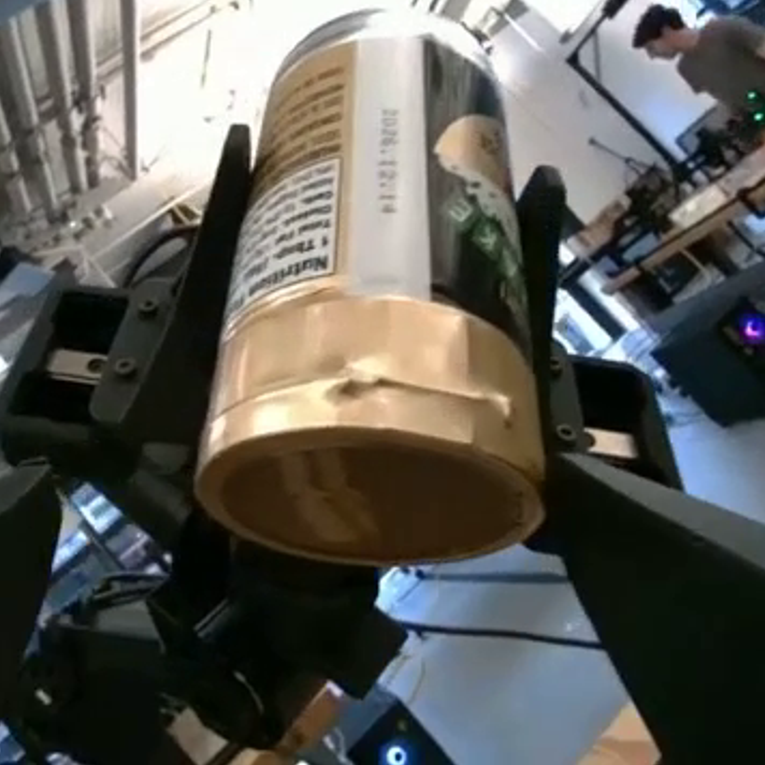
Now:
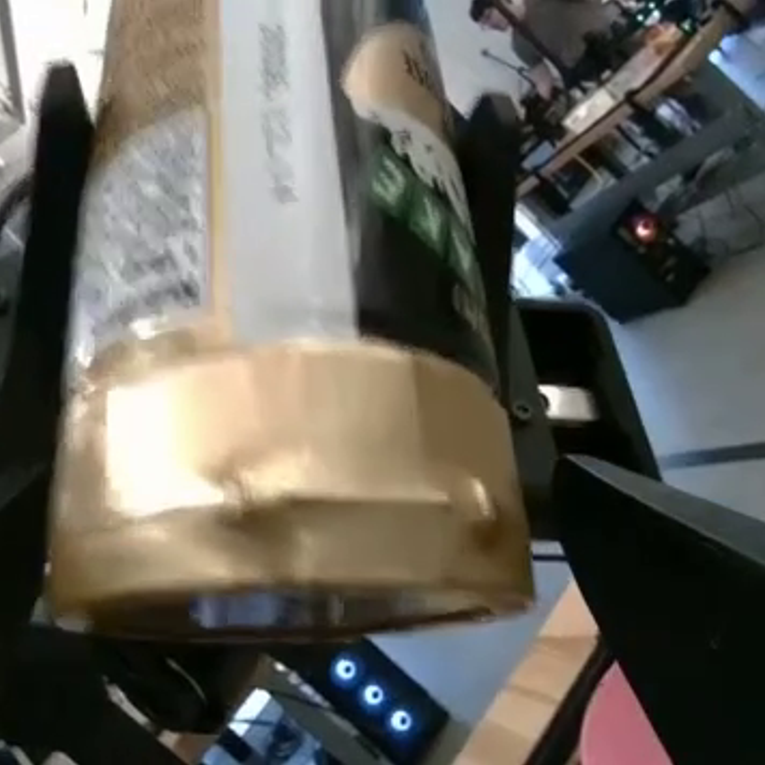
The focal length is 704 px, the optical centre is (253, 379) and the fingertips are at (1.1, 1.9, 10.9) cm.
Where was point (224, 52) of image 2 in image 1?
[355, 123]
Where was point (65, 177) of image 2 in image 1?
[231, 203]
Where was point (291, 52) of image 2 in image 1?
[401, 126]
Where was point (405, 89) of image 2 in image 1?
[478, 156]
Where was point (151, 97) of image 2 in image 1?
[301, 148]
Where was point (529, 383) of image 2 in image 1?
[574, 417]
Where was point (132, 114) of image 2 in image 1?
[287, 158]
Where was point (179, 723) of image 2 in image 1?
[237, 732]
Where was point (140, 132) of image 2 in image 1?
[292, 169]
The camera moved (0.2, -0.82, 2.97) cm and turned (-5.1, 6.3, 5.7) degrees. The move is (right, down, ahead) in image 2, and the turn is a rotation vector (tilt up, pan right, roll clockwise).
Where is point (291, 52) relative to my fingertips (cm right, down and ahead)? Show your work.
Same point in image 1: (401, 126)
Lens distortion: small
Corrected for the turn = (401, 126) rotated by (5.1, -6.3, -5.7) degrees = (296, 47)
Shift in x = 296 - 291 = 5 px, too small to triangulate
Depth by eye: about 8.9 cm
Right of the camera = (x - centre x) * depth / focal length = (291 - 253) * 8.9 / 704 = 0.5 cm
Down from the camera = (y - centre y) * depth / focal length = (52 - 379) * 8.9 / 704 = -4.1 cm
Offset = (right, down, depth) - fingertips = (0.5, -4.1, 8.9) - (1.1, 1.9, 10.9) = (-0.6, -6.0, -2.0) cm
Would the fingertips close on that exact spot? no
